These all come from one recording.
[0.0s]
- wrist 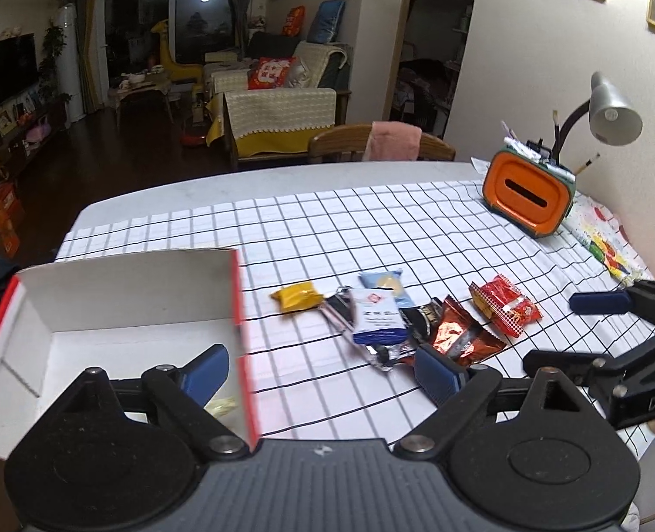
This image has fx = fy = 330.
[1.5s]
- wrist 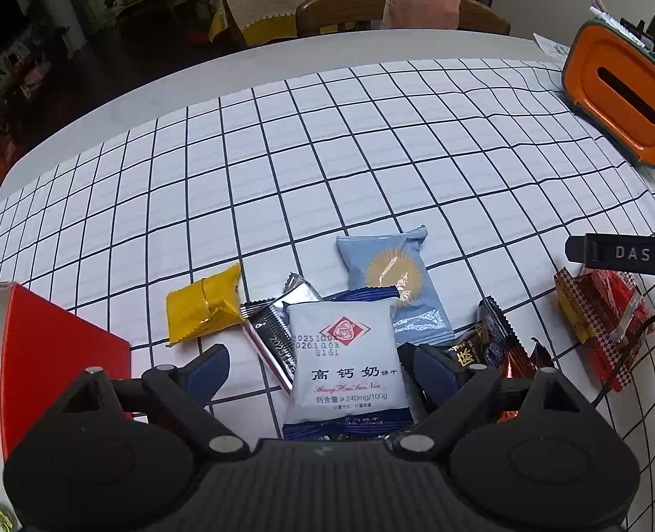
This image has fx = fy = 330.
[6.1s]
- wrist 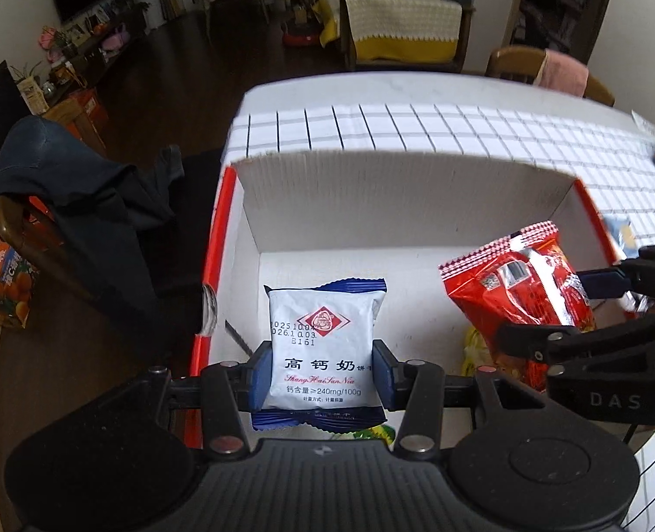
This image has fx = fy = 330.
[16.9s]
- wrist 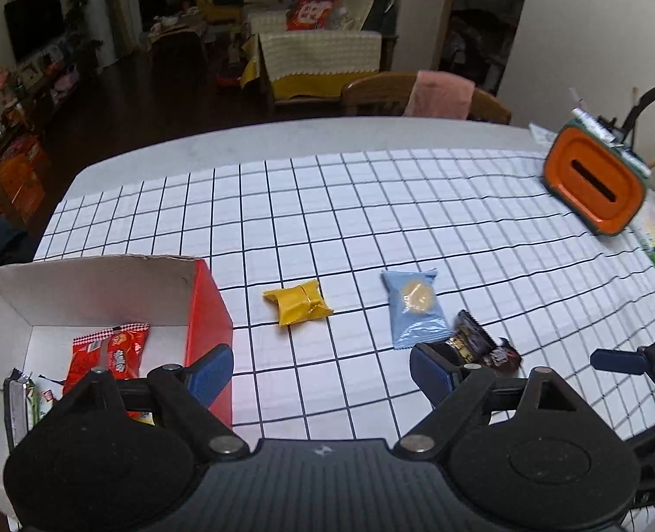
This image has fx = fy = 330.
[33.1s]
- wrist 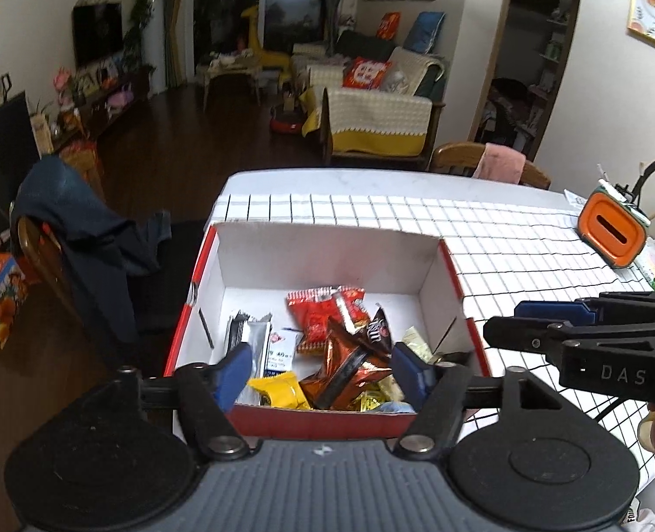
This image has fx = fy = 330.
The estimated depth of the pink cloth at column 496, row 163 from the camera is 89.4 centimeters.
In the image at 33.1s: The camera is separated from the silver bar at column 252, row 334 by 32.6 centimeters.
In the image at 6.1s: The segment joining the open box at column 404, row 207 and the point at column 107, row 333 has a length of 116.3 centimeters.
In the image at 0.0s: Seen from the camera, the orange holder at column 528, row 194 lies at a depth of 55.7 centimeters.
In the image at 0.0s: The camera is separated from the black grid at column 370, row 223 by 54.8 centimeters.
